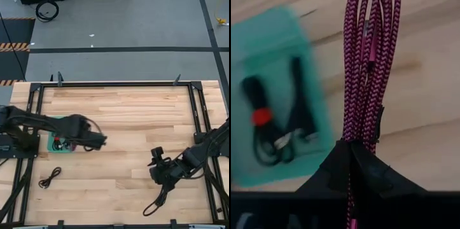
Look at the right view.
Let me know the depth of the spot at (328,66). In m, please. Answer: Approximately 0.278 m.
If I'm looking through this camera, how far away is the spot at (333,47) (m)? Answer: Approximately 0.275 m.
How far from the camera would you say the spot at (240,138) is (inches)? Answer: Approximately 12.0 in.
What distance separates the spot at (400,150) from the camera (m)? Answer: Approximately 0.272 m.
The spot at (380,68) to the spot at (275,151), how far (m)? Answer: Approximately 0.227 m.
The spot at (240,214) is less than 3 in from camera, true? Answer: Yep.
